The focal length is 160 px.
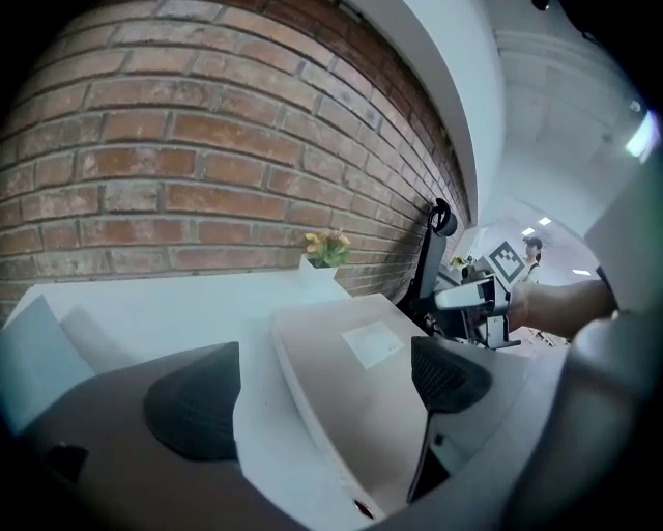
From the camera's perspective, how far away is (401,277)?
0.988m

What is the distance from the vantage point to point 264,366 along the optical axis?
183mm

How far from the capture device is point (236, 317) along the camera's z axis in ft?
0.773

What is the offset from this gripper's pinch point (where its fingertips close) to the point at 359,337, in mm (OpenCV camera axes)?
(37, 45, 92)

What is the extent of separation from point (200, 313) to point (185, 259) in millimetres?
122

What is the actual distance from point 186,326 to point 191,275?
5.29 inches

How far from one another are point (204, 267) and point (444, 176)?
3.658 feet

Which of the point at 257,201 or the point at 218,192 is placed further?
the point at 257,201

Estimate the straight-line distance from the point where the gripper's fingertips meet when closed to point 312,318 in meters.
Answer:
0.107

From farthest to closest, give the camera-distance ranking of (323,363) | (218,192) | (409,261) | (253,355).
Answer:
(409,261)
(218,192)
(253,355)
(323,363)

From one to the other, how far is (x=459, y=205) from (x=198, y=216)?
1724 millimetres

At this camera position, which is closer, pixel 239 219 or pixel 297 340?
pixel 297 340

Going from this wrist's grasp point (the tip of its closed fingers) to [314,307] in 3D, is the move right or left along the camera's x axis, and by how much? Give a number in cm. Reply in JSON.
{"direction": "left", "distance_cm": 2.8}

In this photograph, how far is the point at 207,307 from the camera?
0.746 ft

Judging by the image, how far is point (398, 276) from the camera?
0.943 m

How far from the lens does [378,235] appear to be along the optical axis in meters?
0.584

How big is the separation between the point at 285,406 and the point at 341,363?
89mm

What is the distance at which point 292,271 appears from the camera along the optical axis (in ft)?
1.384

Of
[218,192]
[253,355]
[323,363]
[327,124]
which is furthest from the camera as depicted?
[327,124]

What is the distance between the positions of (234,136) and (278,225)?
196mm

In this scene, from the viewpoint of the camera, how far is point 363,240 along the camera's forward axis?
1.770ft

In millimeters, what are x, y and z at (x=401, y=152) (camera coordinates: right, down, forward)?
(246, -376, 425)

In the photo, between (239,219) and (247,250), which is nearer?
(239,219)

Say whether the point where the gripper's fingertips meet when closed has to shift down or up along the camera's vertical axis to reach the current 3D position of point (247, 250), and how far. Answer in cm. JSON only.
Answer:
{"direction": "up", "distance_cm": 8.8}

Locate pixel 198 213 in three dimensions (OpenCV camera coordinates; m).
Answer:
(-0.231, -0.095, 0.227)

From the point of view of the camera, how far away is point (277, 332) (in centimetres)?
17.7

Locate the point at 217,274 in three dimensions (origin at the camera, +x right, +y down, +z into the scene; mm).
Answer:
(-242, 18, 304)
